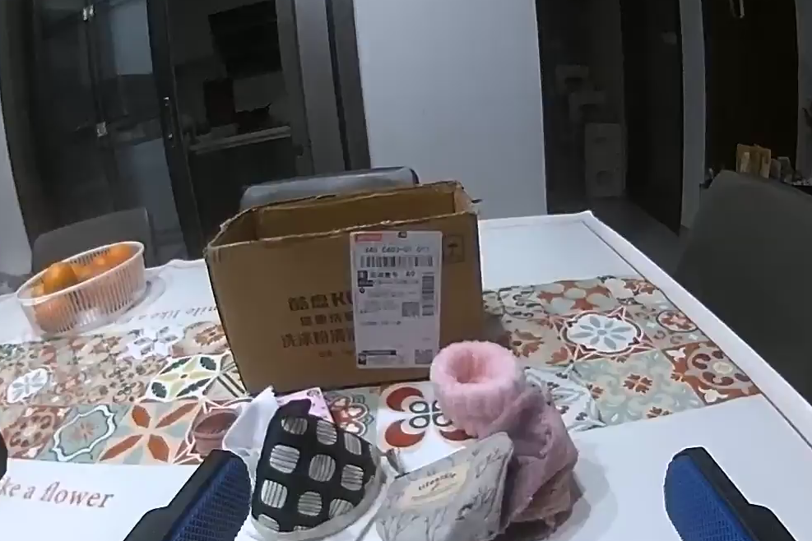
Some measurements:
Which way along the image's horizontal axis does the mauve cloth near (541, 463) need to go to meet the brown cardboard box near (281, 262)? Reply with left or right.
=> Left
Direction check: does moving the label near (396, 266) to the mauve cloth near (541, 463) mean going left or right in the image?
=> Right
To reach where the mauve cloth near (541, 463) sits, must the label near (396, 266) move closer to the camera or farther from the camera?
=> Closer
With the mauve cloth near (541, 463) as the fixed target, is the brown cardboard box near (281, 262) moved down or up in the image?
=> Down
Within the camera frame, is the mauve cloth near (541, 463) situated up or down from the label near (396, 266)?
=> Down
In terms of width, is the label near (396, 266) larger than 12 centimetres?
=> No
